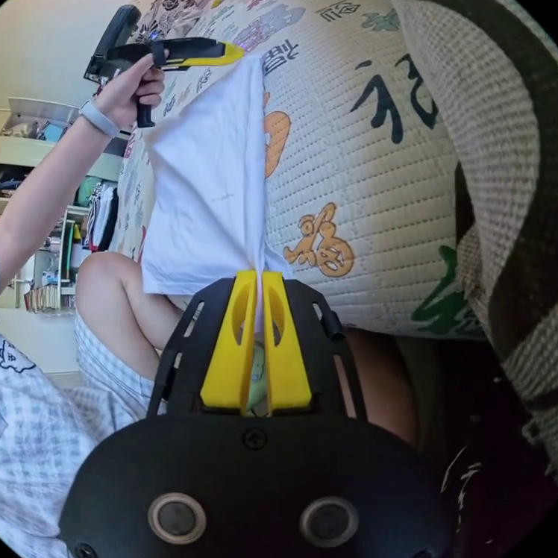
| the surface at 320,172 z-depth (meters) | 0.15 |
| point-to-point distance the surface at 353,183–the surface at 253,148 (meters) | 0.11 |
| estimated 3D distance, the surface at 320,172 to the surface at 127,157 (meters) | 1.04 |
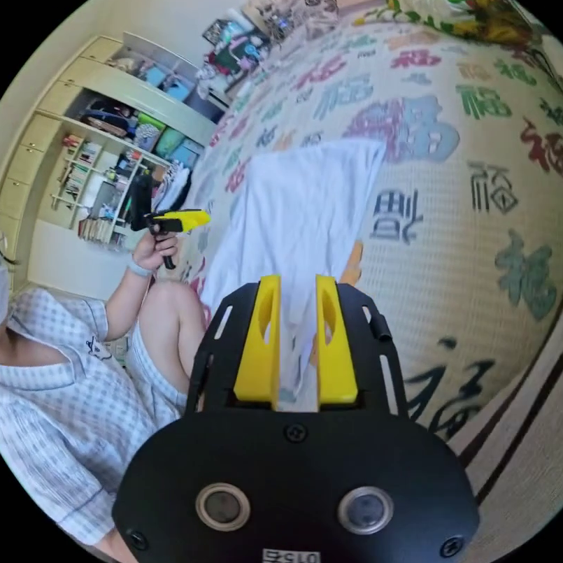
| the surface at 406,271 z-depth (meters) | 0.17 |
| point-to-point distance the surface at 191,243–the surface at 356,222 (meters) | 0.54 |
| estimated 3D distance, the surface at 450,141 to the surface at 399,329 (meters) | 0.25 |
